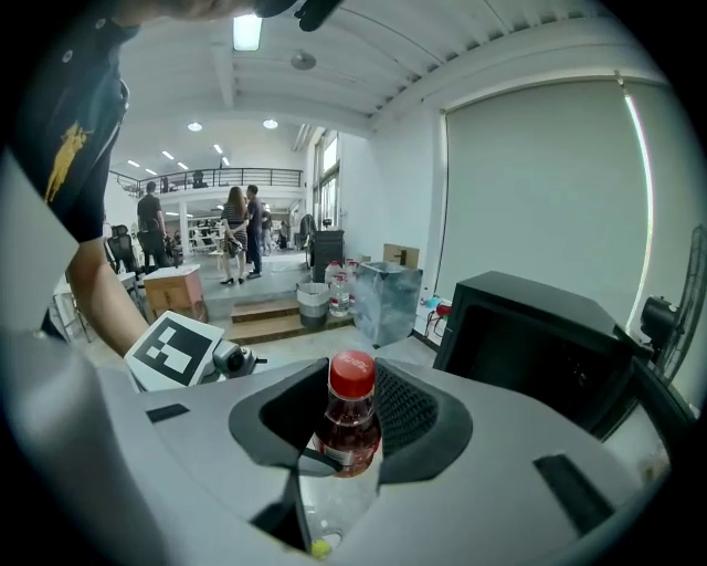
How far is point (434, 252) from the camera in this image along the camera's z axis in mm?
1630

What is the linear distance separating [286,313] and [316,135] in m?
6.297

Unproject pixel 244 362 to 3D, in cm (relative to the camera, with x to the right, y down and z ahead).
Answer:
(-10.3, 7.9, 13.1)

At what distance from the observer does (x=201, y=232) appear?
498.4 cm

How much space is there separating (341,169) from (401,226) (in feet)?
6.929

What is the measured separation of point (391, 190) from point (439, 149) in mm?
736

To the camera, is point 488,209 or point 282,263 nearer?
point 488,209

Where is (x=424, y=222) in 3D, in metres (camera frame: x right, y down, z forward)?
(0.716, -0.565, 1.564)

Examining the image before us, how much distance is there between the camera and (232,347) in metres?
0.122

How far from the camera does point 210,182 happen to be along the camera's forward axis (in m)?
4.553

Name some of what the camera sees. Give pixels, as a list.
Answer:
- cap [350,375]

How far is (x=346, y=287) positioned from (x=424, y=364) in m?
1.222

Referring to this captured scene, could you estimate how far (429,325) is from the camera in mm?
1610

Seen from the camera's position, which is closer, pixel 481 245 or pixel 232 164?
pixel 481 245

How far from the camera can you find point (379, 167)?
2.048 meters

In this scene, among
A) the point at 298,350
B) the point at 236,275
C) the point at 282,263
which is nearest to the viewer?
the point at 298,350

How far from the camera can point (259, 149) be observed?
16.411 ft

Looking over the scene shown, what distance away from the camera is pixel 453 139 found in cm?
126.2
